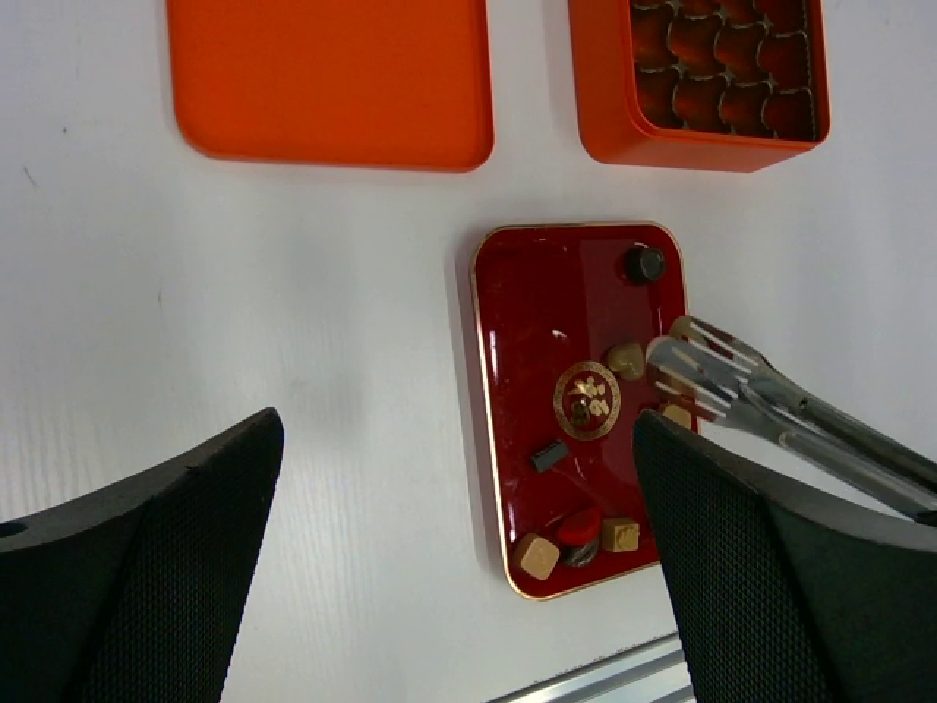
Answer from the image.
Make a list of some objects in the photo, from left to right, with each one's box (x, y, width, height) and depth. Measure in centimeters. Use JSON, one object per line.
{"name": "orange tray", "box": [167, 0, 326, 171], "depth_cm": 34.0}
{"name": "dark red tray", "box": [473, 223, 214, 376], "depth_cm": 39.0}
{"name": "beige square chocolate", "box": [512, 533, 49, 47], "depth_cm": 37.0}
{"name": "orange box", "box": [570, 0, 260, 171], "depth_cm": 40.6}
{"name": "beige square chocolate", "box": [602, 517, 38, 35], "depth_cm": 39.2}
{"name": "black round chocolate", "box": [624, 246, 42, 38], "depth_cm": 40.6}
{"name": "metal tongs", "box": [646, 316, 291, 208], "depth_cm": 33.3}

